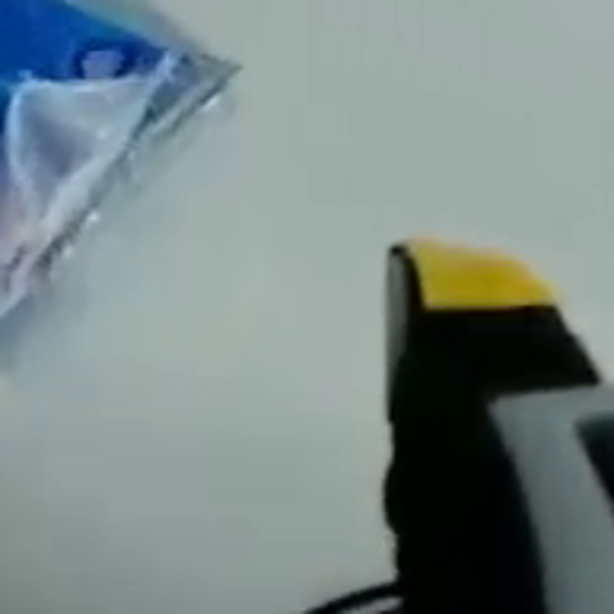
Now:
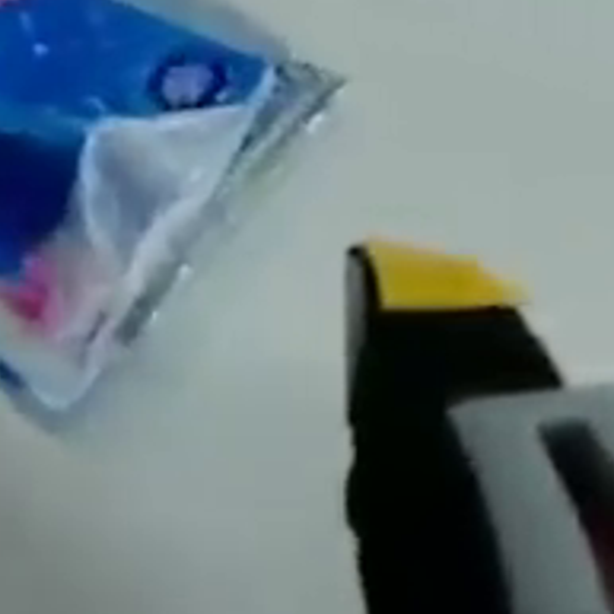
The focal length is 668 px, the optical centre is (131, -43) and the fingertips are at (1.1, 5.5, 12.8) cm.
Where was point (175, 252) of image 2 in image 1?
[89, 200]
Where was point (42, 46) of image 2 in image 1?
out of view
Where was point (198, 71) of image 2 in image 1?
[112, 54]
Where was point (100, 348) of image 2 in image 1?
[22, 276]
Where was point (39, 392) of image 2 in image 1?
out of view
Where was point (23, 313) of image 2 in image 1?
out of view
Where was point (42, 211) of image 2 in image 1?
out of view
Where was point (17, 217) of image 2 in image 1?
out of view
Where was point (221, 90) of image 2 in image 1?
[129, 69]
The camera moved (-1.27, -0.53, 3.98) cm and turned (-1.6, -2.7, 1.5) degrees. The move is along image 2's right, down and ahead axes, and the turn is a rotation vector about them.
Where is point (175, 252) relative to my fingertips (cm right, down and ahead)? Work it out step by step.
Same point in image 1: (89, 200)
Lens distortion: too large to triangulate
Depth by eye: about 14.8 cm
Right of the camera: about 1.0 cm
Down from the camera: about 7.0 cm
From the fingertips = (right, down, depth) - fingertips = (1.0, 7.0, 14.8) - (1.1, 5.5, 12.8) = (-0.1, 1.5, 2.0) cm
Between the fingers? no
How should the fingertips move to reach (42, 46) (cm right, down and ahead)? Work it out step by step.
Same point in image 1: out of view, so can't triangulate
Depth by eye: about 18.9 cm
Right of the camera = (x - centre x) * depth / focal length = (42 - 131) * 18.9 / 668 = -2.5 cm
Down from the camera = (y - centre y) * depth / focal length = (46 - (-43)) * 18.9 / 668 = 2.5 cm
From the fingertips = (right, down, depth) - fingertips = (-2.5, 2.5, 18.9) - (1.1, 5.5, 12.8) = (-3.6, -3.0, 6.1) cm
Between the fingers? no
